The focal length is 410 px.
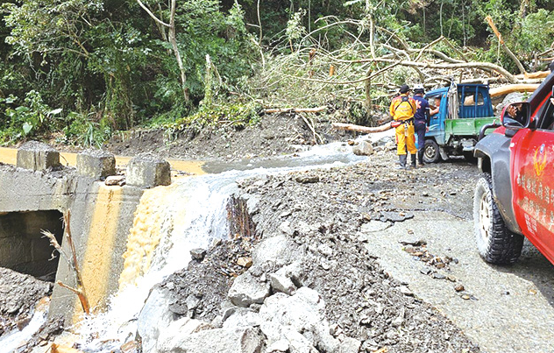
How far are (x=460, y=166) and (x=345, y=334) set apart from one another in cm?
723

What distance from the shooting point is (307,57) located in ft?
53.3

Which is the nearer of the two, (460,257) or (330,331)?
(330,331)

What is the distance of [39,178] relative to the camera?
8912mm

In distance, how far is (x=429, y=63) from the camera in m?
10.5

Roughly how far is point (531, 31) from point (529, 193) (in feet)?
45.8

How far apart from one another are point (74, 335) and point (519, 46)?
15.7 m

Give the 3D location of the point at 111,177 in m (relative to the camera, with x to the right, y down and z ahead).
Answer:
(-3.18, 0.02, 8.26)

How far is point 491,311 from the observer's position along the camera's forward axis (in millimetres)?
3296

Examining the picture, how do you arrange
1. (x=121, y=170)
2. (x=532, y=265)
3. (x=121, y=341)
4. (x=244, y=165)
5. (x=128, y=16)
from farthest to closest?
(x=128, y=16)
(x=244, y=165)
(x=121, y=170)
(x=121, y=341)
(x=532, y=265)

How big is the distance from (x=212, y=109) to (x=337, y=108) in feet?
15.1

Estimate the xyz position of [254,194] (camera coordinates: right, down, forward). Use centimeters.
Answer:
(-36, 30, 679)

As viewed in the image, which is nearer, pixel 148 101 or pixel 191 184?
pixel 191 184

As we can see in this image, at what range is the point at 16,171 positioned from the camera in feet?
30.3

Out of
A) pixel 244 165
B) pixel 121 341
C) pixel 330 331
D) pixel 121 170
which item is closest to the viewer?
pixel 330 331

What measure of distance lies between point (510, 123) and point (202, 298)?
3.79m

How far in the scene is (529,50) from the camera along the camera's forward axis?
13.7m

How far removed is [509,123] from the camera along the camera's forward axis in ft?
11.2

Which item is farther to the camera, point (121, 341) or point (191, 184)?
point (191, 184)

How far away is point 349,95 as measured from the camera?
1485 cm

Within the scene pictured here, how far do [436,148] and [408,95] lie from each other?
5.34ft

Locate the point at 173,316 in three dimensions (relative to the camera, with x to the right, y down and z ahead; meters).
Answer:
(-1.19, 1.62, 4.83)

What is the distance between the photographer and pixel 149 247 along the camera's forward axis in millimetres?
7246
